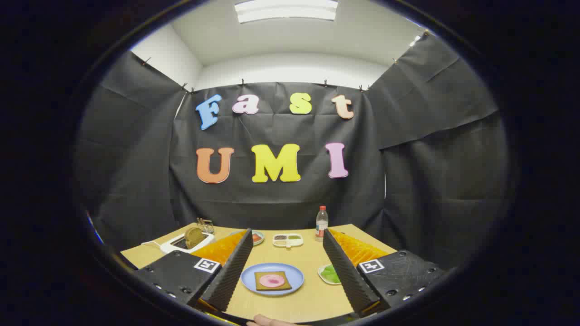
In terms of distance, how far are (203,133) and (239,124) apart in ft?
1.095

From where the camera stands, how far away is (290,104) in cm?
113.9

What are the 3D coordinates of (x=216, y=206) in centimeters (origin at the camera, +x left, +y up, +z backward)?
(58.2, -34.8, -94.1)

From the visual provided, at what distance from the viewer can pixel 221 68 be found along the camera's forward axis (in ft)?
4.119

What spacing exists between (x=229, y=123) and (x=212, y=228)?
90.5cm

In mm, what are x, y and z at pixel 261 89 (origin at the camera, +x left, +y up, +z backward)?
(298, 808, -1138)

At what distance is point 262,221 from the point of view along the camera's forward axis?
0.971m

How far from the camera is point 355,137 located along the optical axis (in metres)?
1.103

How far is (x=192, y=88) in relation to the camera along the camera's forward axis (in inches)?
42.83

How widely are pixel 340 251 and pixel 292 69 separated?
1765 millimetres

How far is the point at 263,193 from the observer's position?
101.3cm

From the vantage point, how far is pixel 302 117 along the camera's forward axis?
1.133 m

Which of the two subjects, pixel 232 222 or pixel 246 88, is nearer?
pixel 232 222

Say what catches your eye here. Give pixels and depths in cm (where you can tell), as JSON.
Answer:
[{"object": "bowl", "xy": [258, 237], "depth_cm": 68.6}, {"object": "white toaster", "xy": [174, 245]}, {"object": "leafy greens", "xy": [331, 274]}, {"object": "small white divided dish", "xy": [287, 240], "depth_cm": 67.5}, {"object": "blue plate", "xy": [248, 277]}, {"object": "red cap", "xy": [322, 208], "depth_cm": 68.9}]

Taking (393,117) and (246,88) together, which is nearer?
(393,117)

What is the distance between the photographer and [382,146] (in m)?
1.043

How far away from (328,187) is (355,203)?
0.281 metres
